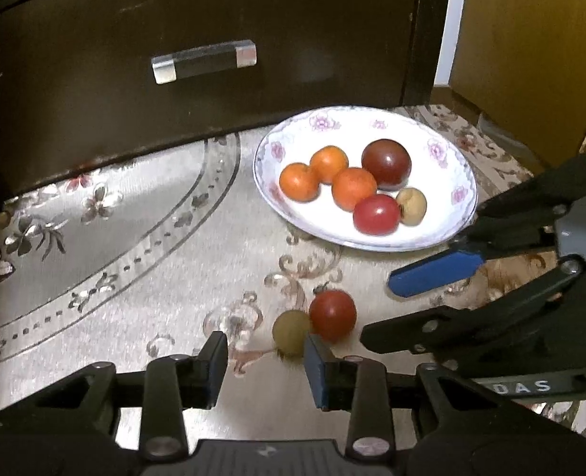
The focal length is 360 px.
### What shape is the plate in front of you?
The plate looks oval from this angle.

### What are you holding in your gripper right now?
Nothing that I can see.

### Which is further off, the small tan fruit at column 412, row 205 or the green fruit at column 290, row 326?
The small tan fruit

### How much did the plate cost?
I can't tell from the photo.

